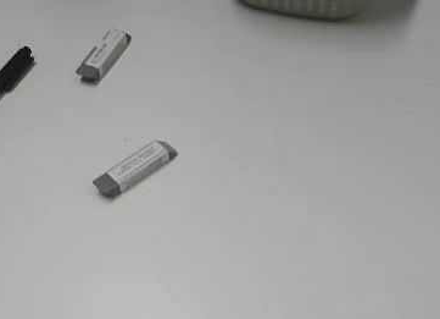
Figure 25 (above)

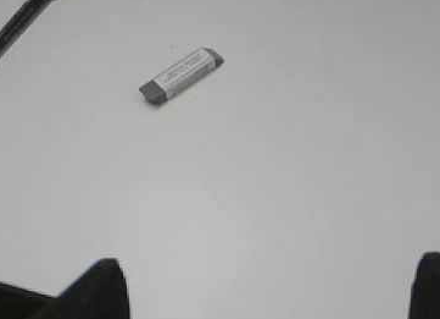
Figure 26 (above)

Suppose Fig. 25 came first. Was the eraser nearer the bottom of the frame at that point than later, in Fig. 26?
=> yes
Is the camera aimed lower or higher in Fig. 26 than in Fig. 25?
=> lower
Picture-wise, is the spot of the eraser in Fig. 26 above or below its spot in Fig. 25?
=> above
